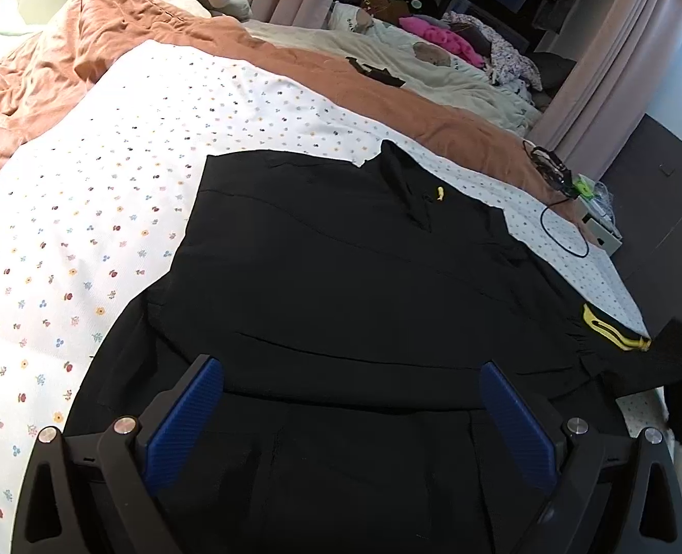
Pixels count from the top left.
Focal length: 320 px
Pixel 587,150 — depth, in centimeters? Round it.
119
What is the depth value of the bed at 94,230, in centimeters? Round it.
21
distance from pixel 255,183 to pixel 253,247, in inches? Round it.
4
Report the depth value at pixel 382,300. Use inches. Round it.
10
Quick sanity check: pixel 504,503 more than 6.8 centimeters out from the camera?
yes
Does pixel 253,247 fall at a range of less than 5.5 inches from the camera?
no
